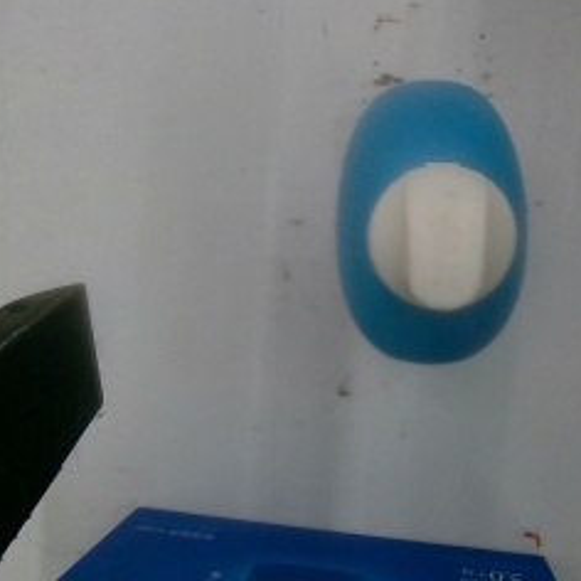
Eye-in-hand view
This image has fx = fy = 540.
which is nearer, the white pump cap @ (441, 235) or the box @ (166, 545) The white pump cap.
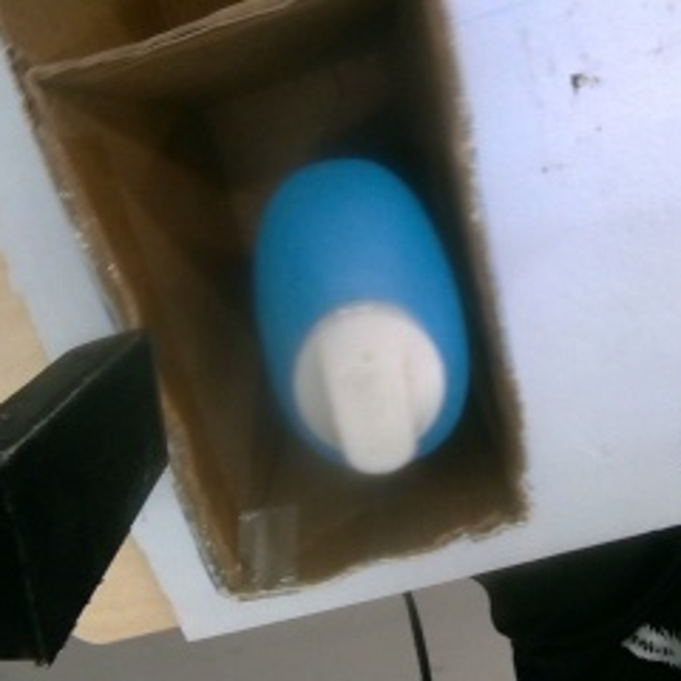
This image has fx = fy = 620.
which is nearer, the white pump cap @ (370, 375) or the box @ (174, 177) The white pump cap.
